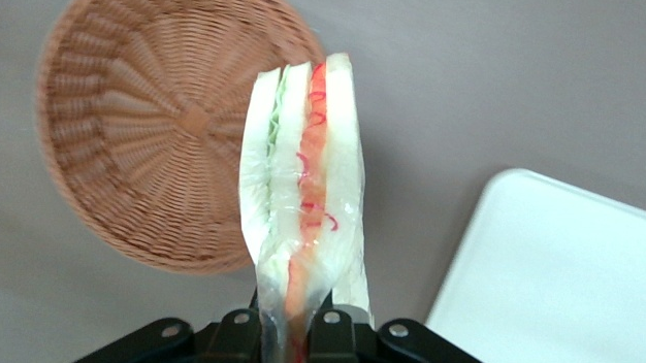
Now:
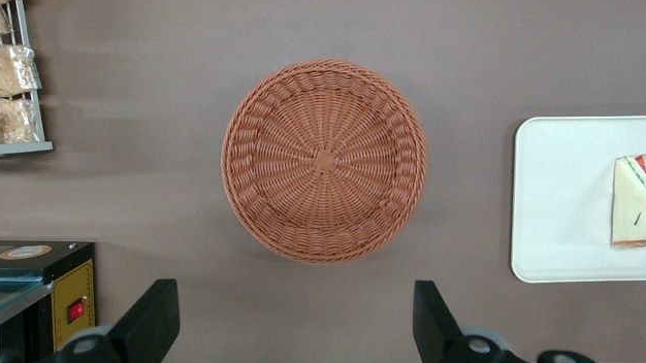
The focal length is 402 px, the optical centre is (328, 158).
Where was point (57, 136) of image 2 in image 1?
out of view
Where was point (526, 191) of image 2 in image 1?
[471, 266]
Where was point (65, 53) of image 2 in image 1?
out of view
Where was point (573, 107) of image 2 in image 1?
[589, 174]
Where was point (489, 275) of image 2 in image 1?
hidden
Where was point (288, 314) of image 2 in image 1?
[103, 301]
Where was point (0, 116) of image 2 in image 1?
out of view
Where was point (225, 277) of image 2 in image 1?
[35, 227]
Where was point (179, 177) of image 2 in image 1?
[3, 74]
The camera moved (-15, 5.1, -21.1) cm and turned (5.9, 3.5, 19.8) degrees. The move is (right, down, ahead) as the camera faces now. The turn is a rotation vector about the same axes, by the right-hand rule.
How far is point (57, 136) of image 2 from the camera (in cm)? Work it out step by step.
Same point in image 1: out of view, so can't triangulate
Depth by eye ≈ 61.6 cm
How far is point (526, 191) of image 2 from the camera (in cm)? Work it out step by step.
Same point in image 1: (471, 266)
Lens distortion: small
With the camera's turn undone = (471, 266) rotated by (-5.9, -3.5, -19.8) degrees = (483, 256)
Shift in y = 256 - 191 = 65 px
Pixels from centre = 256 - 158 = 98 px
Depth = (focal length · move down - pixels from centre · move ahead) / shift = (402 · 5.1 - 98 · (-21.1)) / 65 = (2050.2 - (-2067.8)) / 65 = 4118 / 65 = 63.4 cm
